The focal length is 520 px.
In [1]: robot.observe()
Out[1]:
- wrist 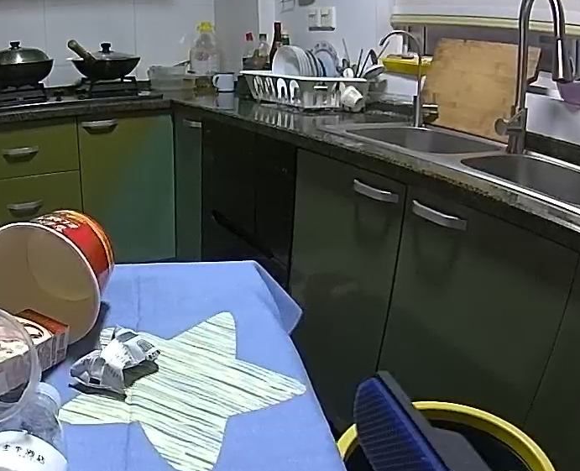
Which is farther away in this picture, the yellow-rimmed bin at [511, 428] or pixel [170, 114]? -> Pixel [170, 114]
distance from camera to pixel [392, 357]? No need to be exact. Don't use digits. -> One hundred fourteen centimetres
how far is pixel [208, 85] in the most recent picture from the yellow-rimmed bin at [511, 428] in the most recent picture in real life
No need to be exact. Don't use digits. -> Two hundred twenty-six centimetres
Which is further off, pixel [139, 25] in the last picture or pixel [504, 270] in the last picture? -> Pixel [139, 25] in the last picture
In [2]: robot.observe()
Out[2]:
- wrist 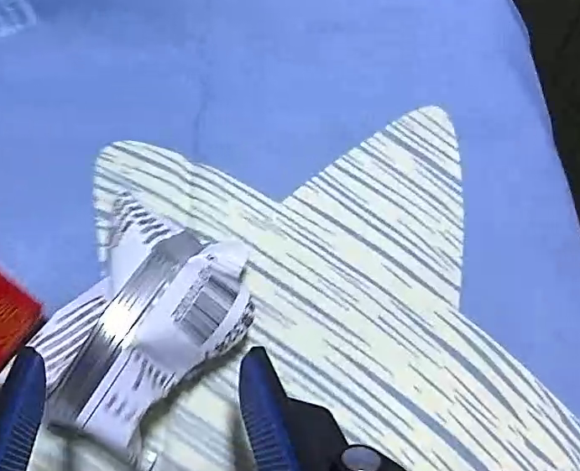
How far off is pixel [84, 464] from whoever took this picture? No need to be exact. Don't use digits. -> Fifteen centimetres
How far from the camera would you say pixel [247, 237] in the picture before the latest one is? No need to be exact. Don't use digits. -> One hundred sixty-six centimetres
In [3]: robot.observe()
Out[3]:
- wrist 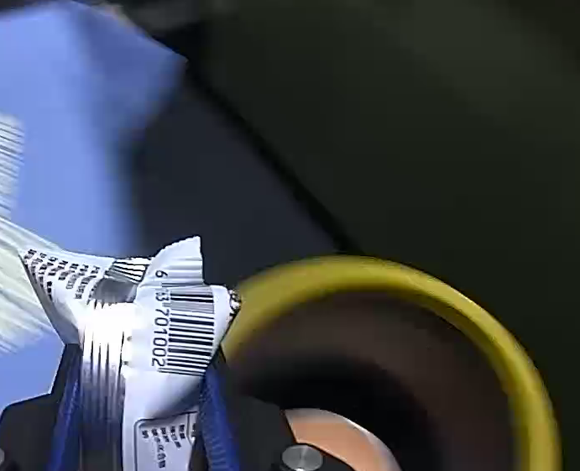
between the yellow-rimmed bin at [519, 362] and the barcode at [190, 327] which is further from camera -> The yellow-rimmed bin
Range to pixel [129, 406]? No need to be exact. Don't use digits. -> Ten centimetres
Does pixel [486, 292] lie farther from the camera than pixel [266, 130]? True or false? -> False
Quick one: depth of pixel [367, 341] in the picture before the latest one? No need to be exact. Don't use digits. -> Seventeen centimetres
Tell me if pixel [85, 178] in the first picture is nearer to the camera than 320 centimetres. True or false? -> True
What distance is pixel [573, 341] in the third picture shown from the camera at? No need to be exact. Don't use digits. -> Sixty-five centimetres
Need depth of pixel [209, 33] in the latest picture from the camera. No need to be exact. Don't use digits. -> One hundred seventeen centimetres
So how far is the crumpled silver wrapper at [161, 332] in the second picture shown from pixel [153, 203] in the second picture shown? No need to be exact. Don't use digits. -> Six centimetres
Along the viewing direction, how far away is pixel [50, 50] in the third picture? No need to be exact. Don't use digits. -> Thirty-two centimetres
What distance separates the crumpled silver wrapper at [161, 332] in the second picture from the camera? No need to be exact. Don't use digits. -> Fourteen centimetres
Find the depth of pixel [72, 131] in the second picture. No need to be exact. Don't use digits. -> Twenty centimetres
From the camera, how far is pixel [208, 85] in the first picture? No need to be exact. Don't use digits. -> Two hundred forty-five centimetres
